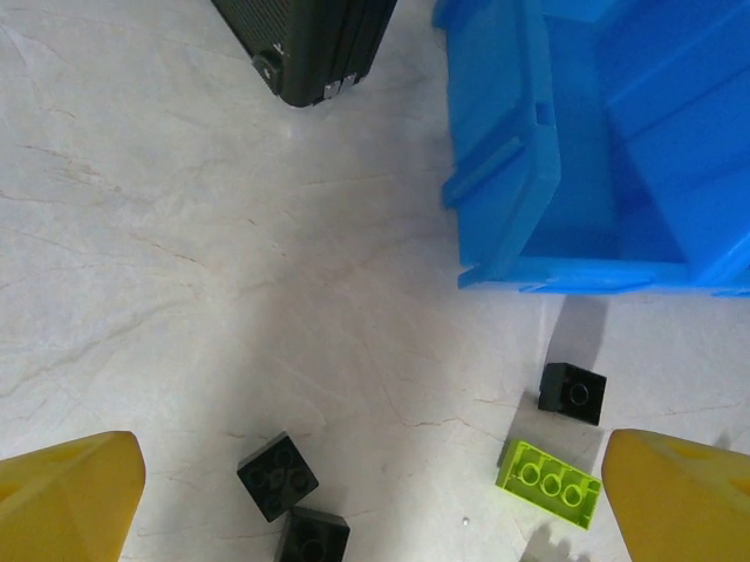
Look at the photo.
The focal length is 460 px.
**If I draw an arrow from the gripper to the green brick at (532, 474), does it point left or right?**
Right

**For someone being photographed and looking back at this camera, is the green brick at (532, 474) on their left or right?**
Left

